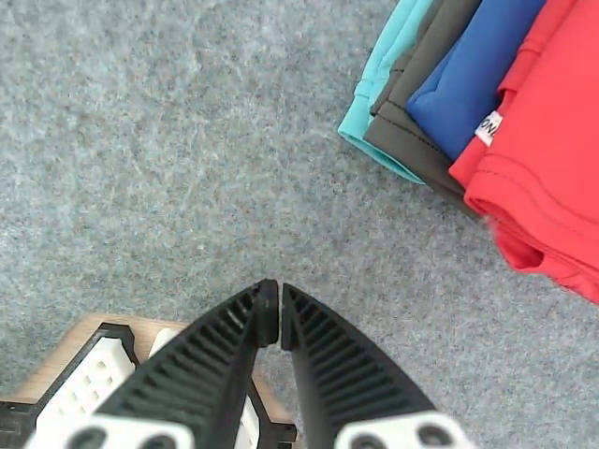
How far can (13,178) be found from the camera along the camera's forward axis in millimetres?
196

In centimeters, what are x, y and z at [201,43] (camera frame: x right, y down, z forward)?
(-4.9, -8.3, 19.3)

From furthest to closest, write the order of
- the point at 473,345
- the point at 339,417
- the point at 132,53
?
the point at 473,345, the point at 132,53, the point at 339,417

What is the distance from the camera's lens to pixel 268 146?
20.8 centimetres

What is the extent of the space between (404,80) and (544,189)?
66 mm

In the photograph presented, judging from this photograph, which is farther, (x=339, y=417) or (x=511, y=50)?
(x=511, y=50)

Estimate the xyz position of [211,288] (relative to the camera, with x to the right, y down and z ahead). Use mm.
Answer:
(-50, 33, 221)

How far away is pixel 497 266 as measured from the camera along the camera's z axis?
0.241 metres

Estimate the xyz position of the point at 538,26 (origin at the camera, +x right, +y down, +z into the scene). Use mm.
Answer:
(86, -74, 157)

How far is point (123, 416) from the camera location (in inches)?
3.05

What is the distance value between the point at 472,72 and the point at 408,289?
0.400 ft

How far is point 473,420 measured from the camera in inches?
10.42

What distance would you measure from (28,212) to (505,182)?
0.207m

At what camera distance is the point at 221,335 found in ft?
0.355

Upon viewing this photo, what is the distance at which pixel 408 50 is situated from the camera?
0.173 metres

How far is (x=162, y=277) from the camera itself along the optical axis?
0.216 m

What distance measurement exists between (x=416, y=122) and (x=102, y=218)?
0.152 metres

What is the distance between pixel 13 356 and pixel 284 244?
15.0 cm

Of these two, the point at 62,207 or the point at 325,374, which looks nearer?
the point at 325,374

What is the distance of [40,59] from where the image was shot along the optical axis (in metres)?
0.186

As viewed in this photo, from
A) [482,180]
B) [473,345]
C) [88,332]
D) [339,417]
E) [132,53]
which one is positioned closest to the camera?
[339,417]

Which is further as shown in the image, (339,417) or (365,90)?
(365,90)

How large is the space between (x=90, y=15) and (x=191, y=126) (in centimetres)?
6.2
